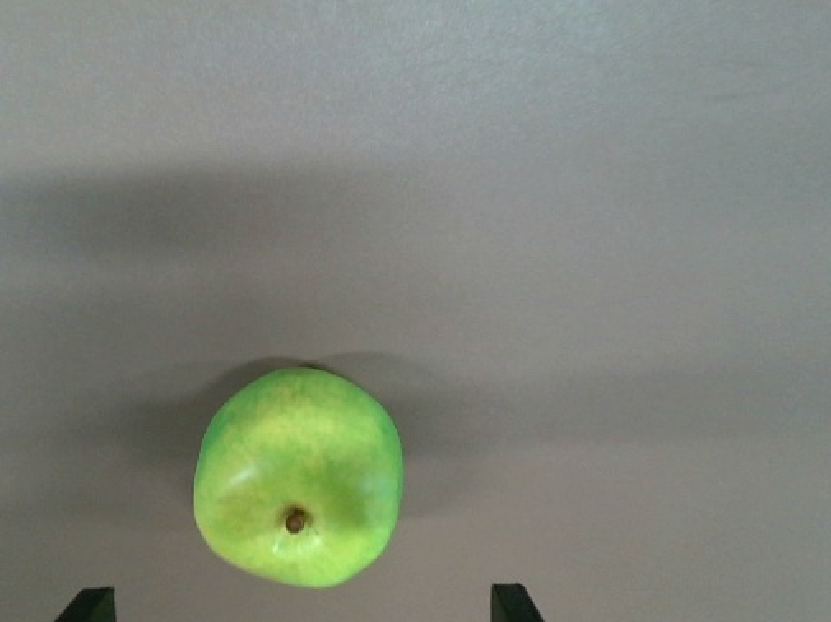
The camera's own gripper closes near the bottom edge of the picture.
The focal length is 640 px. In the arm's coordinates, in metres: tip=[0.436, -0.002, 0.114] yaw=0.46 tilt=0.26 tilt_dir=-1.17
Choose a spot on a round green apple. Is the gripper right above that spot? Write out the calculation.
Round green apple: pixel (298, 476)
Going straight down, the gripper lands at: (313, 486)
Offset right in the image ~ -0.005 m
Offset up in the image ~ 0.004 m
Image right, in the arm's axes = (cos(yaw), sin(yaw)) = (cos(0.46), sin(0.46)) = (0.896, 0.444)
Image up, in the arm's axes = (-sin(yaw), cos(yaw)) = (-0.444, 0.896)
Move = offset right * image right + offset up * image up = -0.005 * (0.896, 0.444) + 0.004 * (-0.444, 0.896) = (-0.006, 0.001) m
Goal = tip + move = (0.436, -0.002) + (-0.006, 0.001) = (0.430, -0.001) m
Distance to move = sqrt((-0.006)**2 + 0.001**2) = 0.006 m
Lined up (within 0.02 m)? 0.006 < 0.02, so yes
